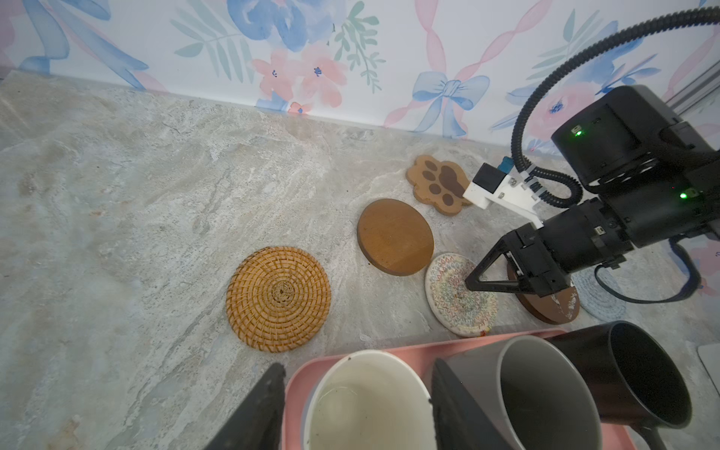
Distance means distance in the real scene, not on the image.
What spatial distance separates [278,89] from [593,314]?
590 millimetres

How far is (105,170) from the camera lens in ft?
0.96

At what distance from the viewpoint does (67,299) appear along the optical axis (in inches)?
8.87

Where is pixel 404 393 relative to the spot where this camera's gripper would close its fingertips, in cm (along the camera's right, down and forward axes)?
(3.6, 5.7, 8.5)

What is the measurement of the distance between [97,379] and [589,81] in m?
0.81

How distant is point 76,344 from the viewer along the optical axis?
0.21 metres

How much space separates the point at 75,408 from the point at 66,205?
188mm

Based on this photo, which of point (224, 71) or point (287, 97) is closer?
point (224, 71)

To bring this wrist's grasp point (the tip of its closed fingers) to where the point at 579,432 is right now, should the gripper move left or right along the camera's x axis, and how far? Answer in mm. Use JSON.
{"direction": "right", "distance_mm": 161}

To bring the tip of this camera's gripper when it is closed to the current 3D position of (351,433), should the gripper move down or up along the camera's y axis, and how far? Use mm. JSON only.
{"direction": "down", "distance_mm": 120}

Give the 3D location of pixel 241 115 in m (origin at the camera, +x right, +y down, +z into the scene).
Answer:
(-0.175, -0.168, 0.392)

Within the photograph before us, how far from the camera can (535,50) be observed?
0.43 metres

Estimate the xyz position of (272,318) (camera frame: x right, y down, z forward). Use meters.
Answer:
(-0.082, 0.083, 0.255)

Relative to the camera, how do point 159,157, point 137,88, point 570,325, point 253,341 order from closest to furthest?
1. point 253,341
2. point 159,157
3. point 570,325
4. point 137,88

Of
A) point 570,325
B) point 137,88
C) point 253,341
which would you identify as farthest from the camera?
point 137,88

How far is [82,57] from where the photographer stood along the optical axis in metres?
0.35

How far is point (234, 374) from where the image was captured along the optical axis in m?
0.23

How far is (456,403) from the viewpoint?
0.235 ft

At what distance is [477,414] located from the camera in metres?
0.07

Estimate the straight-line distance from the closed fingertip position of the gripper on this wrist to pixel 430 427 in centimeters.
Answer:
10.2

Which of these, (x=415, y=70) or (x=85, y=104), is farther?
(x=415, y=70)

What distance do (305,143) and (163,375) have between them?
1.038 feet

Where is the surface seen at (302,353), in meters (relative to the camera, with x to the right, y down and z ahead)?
(-0.052, 0.114, 0.252)

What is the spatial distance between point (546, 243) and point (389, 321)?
0.18m

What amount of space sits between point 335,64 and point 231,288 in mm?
345

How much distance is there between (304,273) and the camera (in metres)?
0.29
